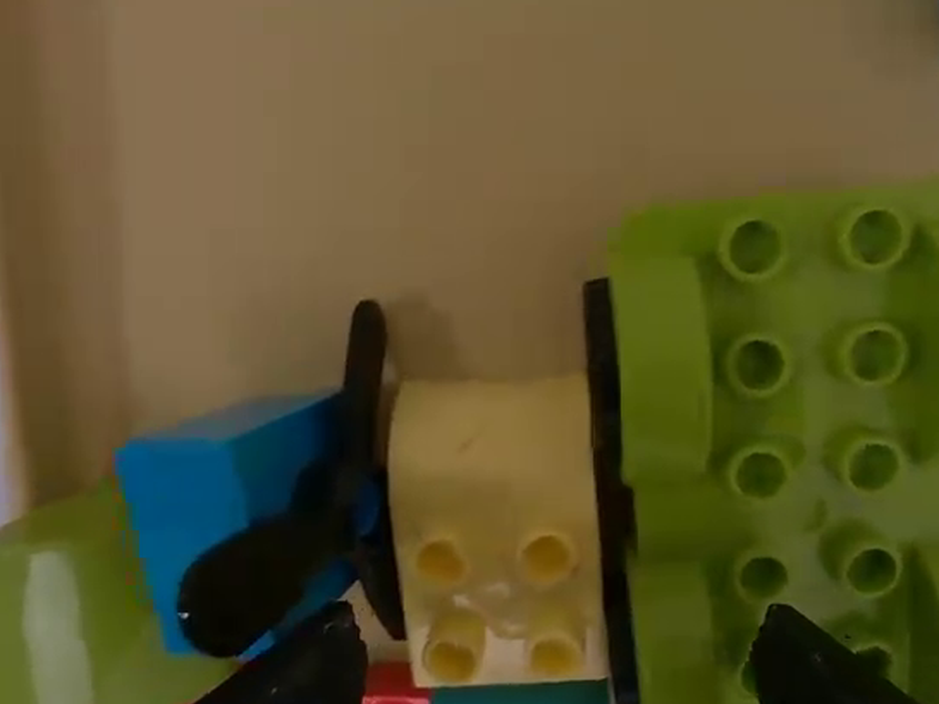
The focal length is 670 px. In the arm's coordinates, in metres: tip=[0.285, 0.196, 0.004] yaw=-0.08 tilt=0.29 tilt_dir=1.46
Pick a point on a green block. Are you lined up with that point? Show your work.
Green block: pixel (81, 666)
Spot straight below the gripper: (555, 620)
Error right in the picture ≈ -0.070 m
Error up in the picture ≈ -0.005 m
Picture right, in the arm's axes = (cos(yaw), sin(yaw)) = (cos(-0.08), sin(-0.08)) = (0.997, -0.080)
Picture up, in the arm's axes = (-sin(yaw), cos(yaw)) = (0.080, 0.997)
Move = error right * picture right + error up * picture up = -0.070 * (0.997, -0.080) + (-0.005) * (0.080, 0.997) = (-0.070, 0.001) m
Goal = tip + move = (0.285, 0.196) + (-0.070, 0.001) = (0.215, 0.197) m
Length of the move = sqrt((-0.070)^2 + 0.001^2) = 0.070 m
Lined up (within 0.02 m)? 0.070 >= 0.02, so no
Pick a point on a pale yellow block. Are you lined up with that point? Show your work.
Pale yellow block: pixel (490, 460)
Spot straight below the gripper: (555, 620)
Error right in the picture ≈ -0.009 m
Error up in the picture ≈ 0.024 m
Picture right, in the arm's axes = (cos(yaw), sin(yaw)) = (cos(-0.08), sin(-0.08)) = (0.997, -0.080)
Picture up, in the arm's axes = (-sin(yaw), cos(yaw)) = (0.080, 0.997)
Move = error right * picture right + error up * picture up = -0.009 * (0.997, -0.080) + 0.024 * (0.080, 0.997) = (-0.007, 0.025) m
Goal = tip + move = (0.285, 0.196) + (-0.007, 0.025) = (0.278, 0.221) m
Length of the move = sqrt((-0.007)^2 + 0.025^2) = 0.026 m
Lined up (within 0.02 m)? 0.026 >= 0.02, so no
